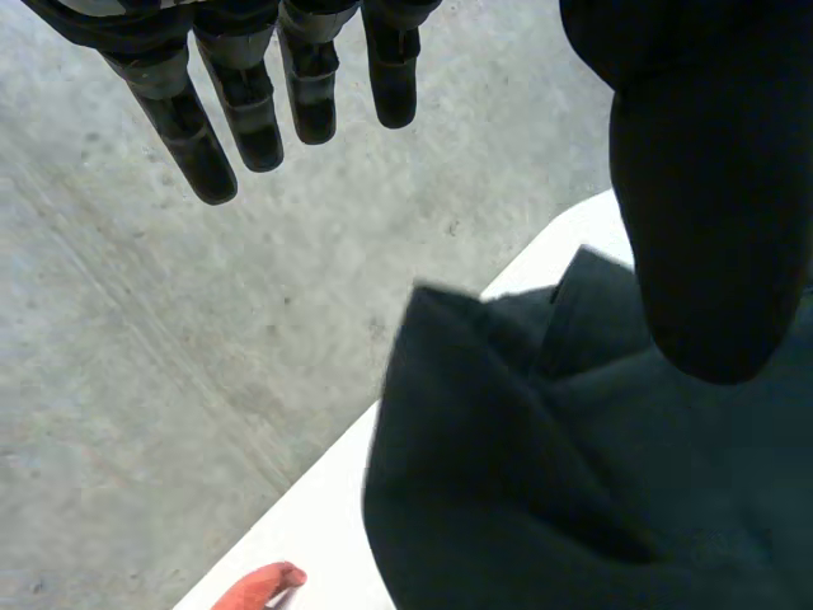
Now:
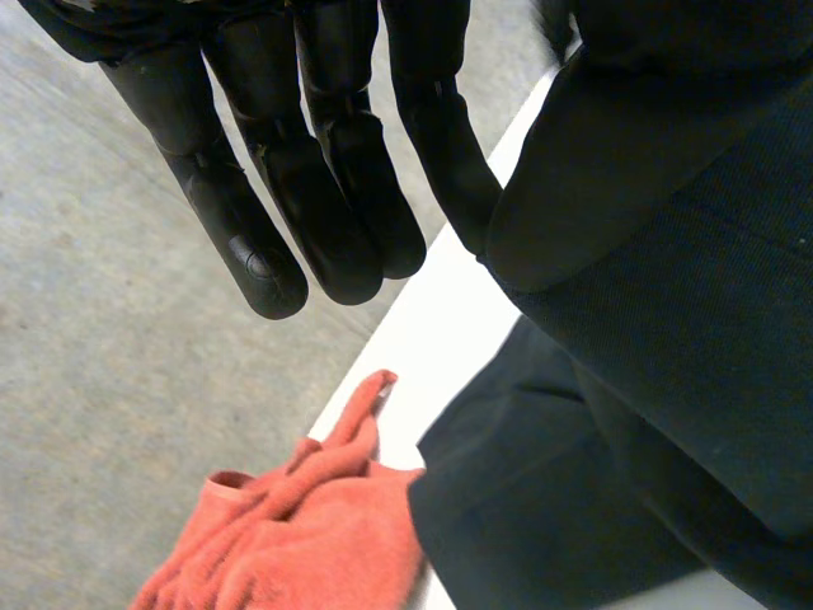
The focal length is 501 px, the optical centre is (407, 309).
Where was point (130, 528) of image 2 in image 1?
out of view
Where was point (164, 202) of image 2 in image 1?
[50, 247]
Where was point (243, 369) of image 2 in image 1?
[81, 506]
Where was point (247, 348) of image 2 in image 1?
[99, 475]
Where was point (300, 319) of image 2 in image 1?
[192, 444]
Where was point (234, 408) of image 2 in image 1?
[42, 570]
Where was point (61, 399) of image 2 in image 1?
out of view
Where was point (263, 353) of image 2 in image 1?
[122, 487]
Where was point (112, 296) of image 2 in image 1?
out of view
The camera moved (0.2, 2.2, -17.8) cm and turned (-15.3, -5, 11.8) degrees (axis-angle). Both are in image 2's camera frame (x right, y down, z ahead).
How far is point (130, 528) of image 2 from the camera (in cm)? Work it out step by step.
Match in image 1: out of view, so can't triangulate
Depth by eye ≈ 63.4 cm
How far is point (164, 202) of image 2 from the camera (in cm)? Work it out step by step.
Match in image 1: (50, 247)
Lens distortion: small
With the camera's turn undone = (50, 247) rotated by (15.3, 5, -11.8) degrees = (78, 184)
Disparity in x = 78 - 164 = -86 px
Pixels from centre = 78 - 407 = -329 px
Depth = (focal length * move right - pixels from centre * move ahead) / disparity = (501 * 0.2 - (-329) * (-17.8)) / (-86) = (100.2 - 5856.2) / (-86) = -5756 / (-86) = 66.9 cm
